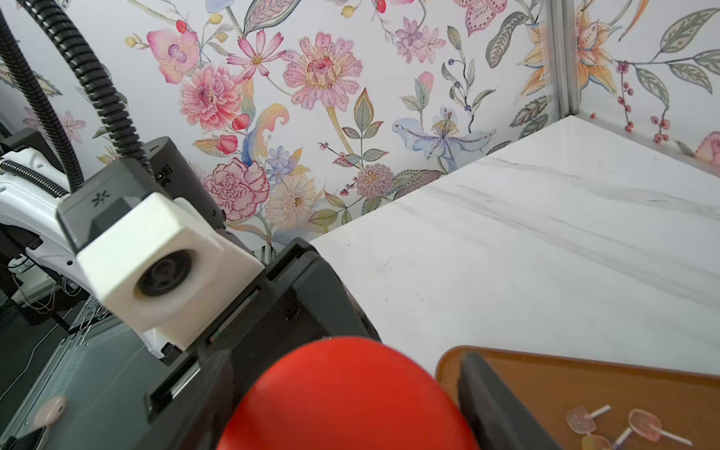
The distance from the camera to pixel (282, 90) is 632 mm.
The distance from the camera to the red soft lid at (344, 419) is 75 mm.
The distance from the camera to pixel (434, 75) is 679 mm.
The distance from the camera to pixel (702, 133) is 516 mm.
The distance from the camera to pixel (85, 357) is 768 mm.
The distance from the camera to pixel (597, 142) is 633 mm.
